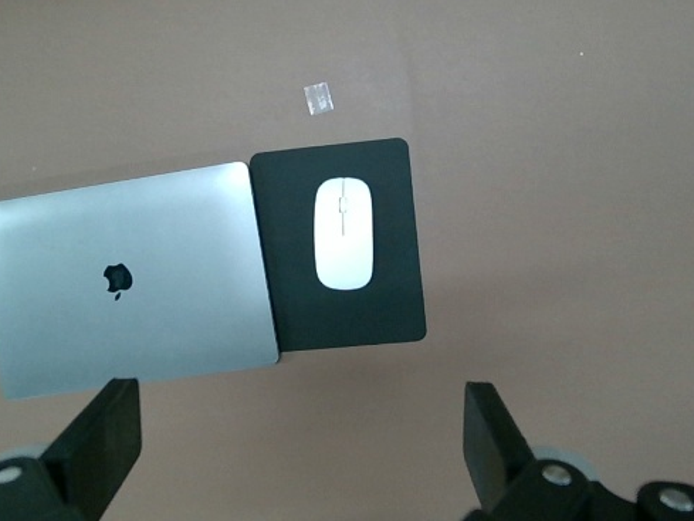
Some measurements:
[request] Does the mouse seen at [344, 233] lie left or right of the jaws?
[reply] The mouse seen at [344, 233]? right.
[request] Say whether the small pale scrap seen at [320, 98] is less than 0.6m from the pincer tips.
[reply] yes
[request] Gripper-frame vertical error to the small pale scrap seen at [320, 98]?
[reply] Move the gripper 0.116m up.
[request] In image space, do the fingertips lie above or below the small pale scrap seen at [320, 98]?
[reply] The fingertips appear below the small pale scrap seen at [320, 98] in the frame.
